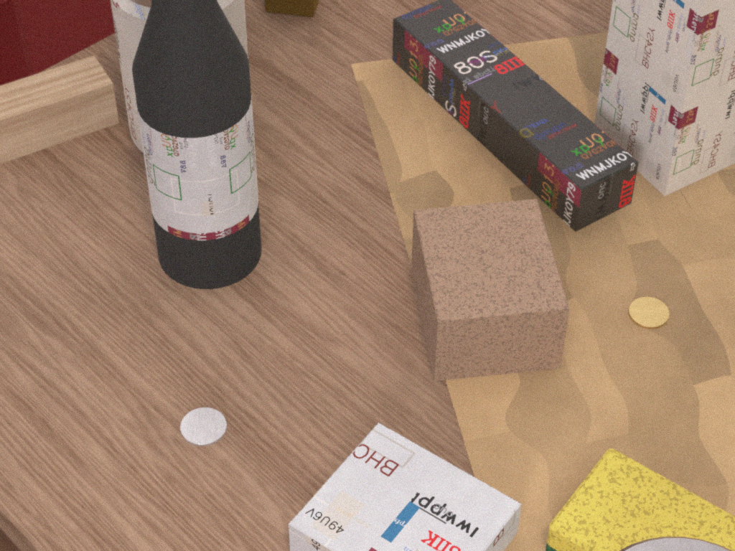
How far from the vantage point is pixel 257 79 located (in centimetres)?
98.9

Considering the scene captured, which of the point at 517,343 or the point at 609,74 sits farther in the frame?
the point at 609,74

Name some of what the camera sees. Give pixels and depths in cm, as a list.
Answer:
- box (488,290): 79.5 cm

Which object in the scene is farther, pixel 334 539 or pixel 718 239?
pixel 718 239

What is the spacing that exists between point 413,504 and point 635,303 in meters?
0.201

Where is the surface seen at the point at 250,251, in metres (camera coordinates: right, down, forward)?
(-0.066, -0.014, 0.861)

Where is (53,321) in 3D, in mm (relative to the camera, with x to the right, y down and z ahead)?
(-175, 25, 847)

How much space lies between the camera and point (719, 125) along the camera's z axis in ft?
2.939

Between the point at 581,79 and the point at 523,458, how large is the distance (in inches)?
12.09

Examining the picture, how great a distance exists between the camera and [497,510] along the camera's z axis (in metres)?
0.730

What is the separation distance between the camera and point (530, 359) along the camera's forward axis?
81.4 centimetres

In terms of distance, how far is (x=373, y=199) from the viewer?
0.914 metres

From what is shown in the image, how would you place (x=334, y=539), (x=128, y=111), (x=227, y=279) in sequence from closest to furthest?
(x=334, y=539), (x=227, y=279), (x=128, y=111)

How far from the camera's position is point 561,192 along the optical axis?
88.8 cm

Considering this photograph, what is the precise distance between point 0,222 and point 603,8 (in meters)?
0.431

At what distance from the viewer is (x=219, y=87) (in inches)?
30.07

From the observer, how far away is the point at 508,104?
91.8 centimetres

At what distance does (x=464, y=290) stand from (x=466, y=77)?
19.1cm
